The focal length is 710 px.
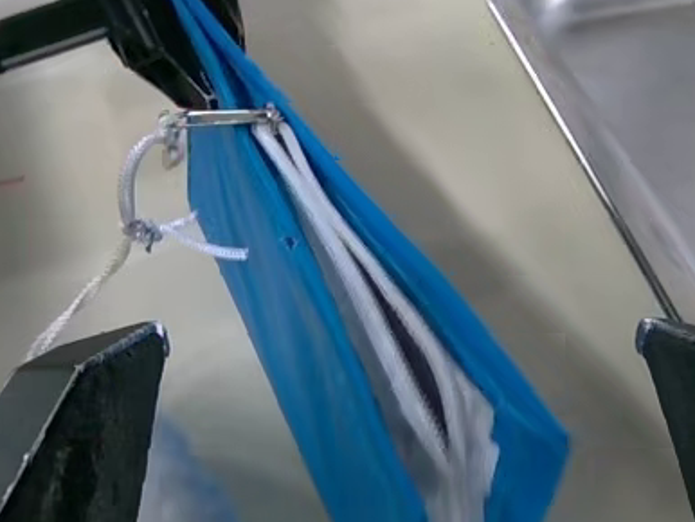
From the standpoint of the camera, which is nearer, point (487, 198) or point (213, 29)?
point (213, 29)

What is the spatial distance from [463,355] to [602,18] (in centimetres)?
24.6

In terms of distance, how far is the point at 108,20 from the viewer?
20.0 cm

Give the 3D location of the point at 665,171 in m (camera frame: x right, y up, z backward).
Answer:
(0.105, 0.029, -0.237)

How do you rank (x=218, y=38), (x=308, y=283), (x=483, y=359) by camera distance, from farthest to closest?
(x=218, y=38)
(x=308, y=283)
(x=483, y=359)

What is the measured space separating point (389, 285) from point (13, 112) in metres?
0.240

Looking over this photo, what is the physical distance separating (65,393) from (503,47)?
0.257 metres

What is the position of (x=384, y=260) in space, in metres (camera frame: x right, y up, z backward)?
(0.006, 0.000, -0.114)

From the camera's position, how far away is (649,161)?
240 mm

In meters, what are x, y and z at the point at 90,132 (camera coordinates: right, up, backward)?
(-0.101, 0.051, -0.280)

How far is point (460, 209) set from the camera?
23.2 cm

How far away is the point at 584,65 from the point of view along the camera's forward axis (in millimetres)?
276

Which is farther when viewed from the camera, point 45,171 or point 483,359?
point 45,171

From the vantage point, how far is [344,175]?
0.414 feet

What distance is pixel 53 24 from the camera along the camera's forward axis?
21.9 cm

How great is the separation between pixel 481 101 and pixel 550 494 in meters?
0.196

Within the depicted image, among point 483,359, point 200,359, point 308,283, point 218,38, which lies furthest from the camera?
point 200,359

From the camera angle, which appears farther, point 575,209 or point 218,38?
point 575,209

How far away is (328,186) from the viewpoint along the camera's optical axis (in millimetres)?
128

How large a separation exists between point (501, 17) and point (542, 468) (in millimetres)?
240

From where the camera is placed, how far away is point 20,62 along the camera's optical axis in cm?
21.9

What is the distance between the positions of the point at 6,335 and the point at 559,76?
21.4 cm

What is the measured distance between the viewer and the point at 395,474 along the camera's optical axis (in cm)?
10.1
